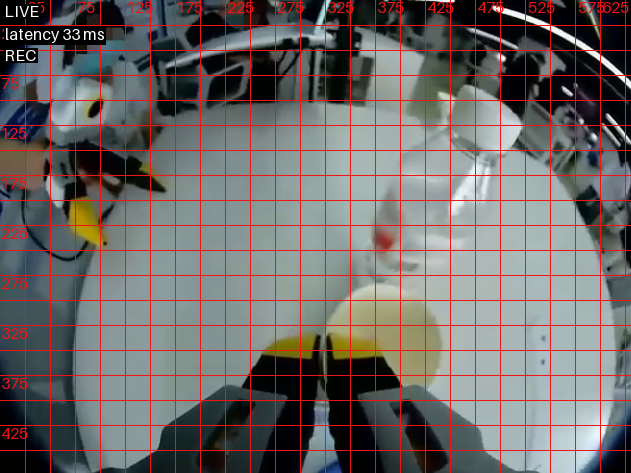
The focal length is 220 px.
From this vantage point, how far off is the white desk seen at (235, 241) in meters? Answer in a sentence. The white desk seen at (235, 241) lies at roughly 0.215 meters from the camera.
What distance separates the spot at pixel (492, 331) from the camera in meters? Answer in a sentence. From the lens, the spot at pixel (492, 331) is about 0.173 meters away.
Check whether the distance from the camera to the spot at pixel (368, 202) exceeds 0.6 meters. Nope.
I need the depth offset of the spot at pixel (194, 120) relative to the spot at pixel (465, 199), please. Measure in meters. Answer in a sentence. The spot at pixel (194, 120) is farther from the camera than the spot at pixel (465, 199) by 0.261 meters.
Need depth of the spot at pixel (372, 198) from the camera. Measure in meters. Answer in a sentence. In this image, the depth of the spot at pixel (372, 198) is roughly 0.258 meters.
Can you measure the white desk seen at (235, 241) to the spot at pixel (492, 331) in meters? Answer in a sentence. The direct distance between the white desk seen at (235, 241) and the spot at pixel (492, 331) works out to 0.295 meters.
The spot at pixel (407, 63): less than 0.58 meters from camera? Nope.
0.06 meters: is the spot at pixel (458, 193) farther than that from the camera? Yep.
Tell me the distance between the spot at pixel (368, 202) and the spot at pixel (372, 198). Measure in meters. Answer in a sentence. Going straight from the spot at pixel (368, 202) to the spot at pixel (372, 198) covers 0.010 meters.
